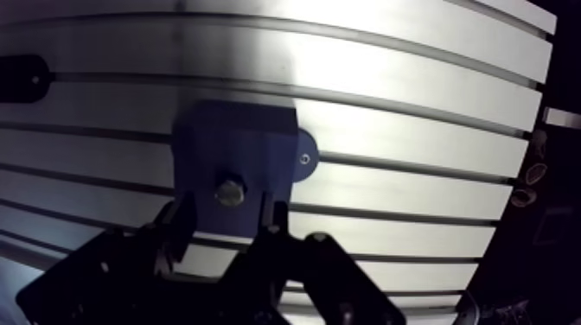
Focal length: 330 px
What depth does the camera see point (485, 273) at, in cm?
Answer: 160.6cm
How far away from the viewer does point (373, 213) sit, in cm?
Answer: 29.8cm
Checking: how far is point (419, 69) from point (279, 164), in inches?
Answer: 5.5in
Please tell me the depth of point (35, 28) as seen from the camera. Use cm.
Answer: 21.5cm
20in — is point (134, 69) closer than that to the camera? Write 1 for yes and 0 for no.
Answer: 1
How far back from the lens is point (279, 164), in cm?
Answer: 19.6cm
